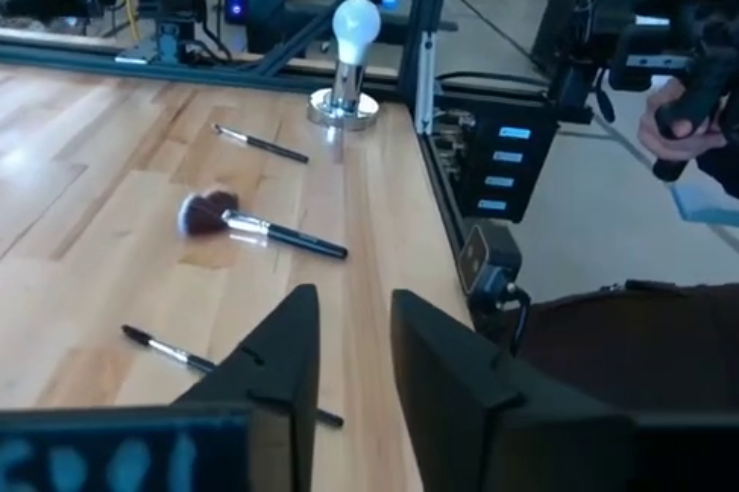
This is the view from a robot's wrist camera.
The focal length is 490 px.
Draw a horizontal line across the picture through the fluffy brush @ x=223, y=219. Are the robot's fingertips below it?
yes

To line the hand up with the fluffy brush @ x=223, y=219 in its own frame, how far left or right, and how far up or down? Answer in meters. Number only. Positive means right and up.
(-0.091, -0.088)

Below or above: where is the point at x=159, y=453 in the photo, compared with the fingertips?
below

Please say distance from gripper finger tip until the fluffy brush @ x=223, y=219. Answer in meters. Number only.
0.333

